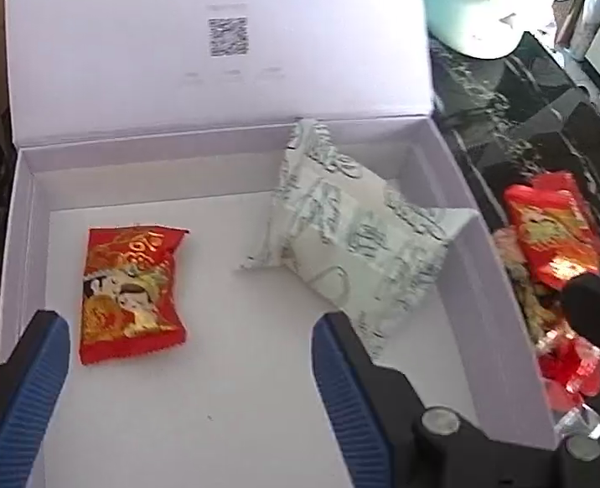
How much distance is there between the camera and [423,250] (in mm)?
232

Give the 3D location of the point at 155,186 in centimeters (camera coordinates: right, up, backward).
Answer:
(-7.7, 3.1, -26.8)

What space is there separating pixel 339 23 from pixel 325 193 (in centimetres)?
9.3

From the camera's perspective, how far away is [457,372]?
0.859 feet

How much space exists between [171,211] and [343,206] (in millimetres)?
105

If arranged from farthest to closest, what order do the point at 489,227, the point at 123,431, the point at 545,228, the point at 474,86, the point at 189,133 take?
the point at 474,86
the point at 489,227
the point at 545,228
the point at 189,133
the point at 123,431

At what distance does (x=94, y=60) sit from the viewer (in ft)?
0.724

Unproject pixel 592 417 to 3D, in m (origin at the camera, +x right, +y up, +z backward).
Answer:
(0.179, -0.106, -0.260)

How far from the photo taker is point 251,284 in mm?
268

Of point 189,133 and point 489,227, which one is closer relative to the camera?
point 189,133

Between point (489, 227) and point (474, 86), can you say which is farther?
point (474, 86)

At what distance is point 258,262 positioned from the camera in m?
0.256

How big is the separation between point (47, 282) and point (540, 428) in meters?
0.254

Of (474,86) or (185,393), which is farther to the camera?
(474,86)

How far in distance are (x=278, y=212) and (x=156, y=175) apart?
0.071 metres

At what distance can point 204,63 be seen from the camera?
0.235m

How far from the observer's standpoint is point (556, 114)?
39.3 centimetres

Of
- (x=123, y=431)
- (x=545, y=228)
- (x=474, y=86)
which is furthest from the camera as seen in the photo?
(x=474, y=86)

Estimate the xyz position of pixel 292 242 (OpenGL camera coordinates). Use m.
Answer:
(-0.004, 0.001, -0.235)

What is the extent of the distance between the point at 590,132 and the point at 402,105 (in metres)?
0.233

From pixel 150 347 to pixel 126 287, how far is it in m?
0.030

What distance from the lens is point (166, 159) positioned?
0.252m

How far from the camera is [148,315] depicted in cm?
22.5
